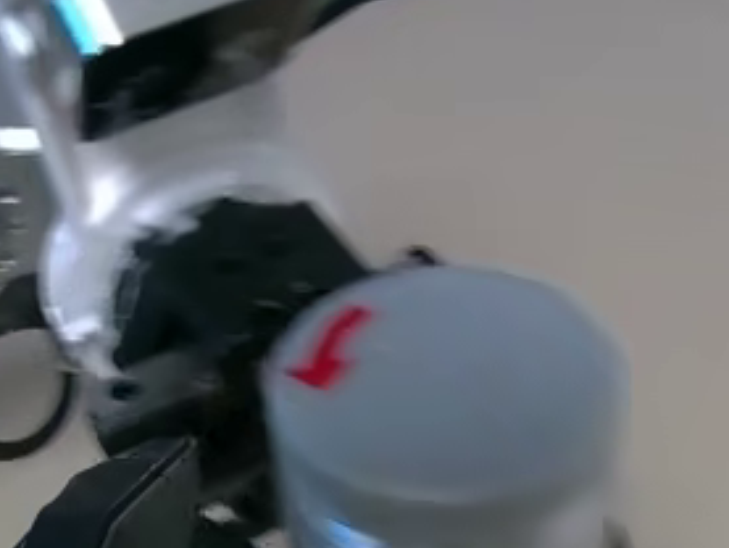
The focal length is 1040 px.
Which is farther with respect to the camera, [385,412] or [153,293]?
[153,293]

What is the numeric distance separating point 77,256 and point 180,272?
0.035m

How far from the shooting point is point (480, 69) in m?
0.688

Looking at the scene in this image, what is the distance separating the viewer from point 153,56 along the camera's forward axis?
19.0cm

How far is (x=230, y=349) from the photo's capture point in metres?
0.188

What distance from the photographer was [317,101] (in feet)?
2.232

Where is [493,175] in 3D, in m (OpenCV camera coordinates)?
(0.071, -0.053, 0.583)

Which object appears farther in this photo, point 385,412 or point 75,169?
point 75,169

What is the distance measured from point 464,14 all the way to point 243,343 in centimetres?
61.1

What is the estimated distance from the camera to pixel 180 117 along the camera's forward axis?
216 millimetres

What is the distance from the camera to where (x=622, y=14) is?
72.9cm

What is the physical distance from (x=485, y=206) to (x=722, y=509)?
231 millimetres

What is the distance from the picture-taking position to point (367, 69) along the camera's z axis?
0.707 meters

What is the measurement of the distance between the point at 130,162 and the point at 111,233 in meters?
0.015

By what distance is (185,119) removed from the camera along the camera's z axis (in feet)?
0.714

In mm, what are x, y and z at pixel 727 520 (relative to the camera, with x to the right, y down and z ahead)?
(134, 91, 371)

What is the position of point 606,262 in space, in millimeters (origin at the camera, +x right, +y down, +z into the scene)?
(117, -5, 506)

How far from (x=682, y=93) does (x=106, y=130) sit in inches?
19.30

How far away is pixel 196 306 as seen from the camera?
19.7 cm

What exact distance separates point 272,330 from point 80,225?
0.061 m

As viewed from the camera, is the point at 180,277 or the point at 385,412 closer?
the point at 385,412
